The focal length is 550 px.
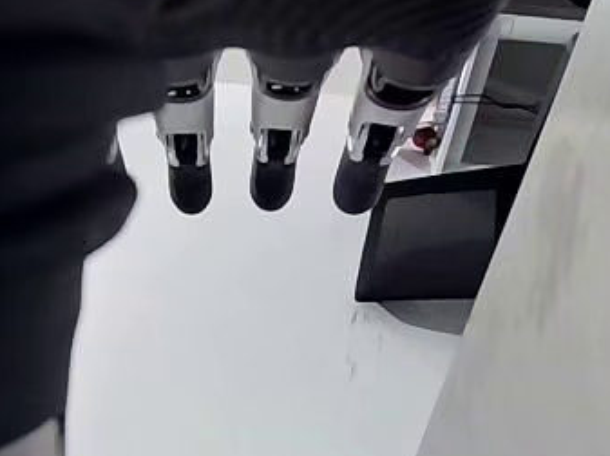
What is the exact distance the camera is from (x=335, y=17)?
0.080 metres

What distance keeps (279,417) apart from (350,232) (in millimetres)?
575

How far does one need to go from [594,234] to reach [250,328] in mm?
736

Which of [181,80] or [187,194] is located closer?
[181,80]

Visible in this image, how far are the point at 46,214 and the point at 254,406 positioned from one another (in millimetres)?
916

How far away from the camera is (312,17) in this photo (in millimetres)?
79

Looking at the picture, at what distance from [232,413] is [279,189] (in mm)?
768

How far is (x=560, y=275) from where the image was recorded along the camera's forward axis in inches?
18.08

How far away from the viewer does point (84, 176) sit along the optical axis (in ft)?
0.185

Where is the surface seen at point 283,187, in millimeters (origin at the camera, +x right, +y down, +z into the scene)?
(-8, -15, 209)

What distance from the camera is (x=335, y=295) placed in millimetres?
1187

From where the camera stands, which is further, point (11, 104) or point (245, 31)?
point (245, 31)

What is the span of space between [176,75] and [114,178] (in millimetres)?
80

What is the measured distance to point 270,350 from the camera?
1031 millimetres

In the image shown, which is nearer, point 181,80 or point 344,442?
point 181,80

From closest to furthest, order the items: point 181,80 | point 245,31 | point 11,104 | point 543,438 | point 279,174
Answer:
point 11,104 → point 245,31 → point 181,80 → point 279,174 → point 543,438

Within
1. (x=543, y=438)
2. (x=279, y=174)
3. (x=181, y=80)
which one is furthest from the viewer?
(x=543, y=438)

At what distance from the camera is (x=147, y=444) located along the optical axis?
0.819 m

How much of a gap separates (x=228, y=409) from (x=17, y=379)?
0.899 meters

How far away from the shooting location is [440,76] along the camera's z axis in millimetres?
129

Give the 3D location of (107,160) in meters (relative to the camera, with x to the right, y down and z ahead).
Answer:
(-0.022, -0.008, 0.060)

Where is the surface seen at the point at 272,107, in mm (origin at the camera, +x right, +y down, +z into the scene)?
(-10, -34, 166)

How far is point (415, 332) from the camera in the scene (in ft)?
3.727
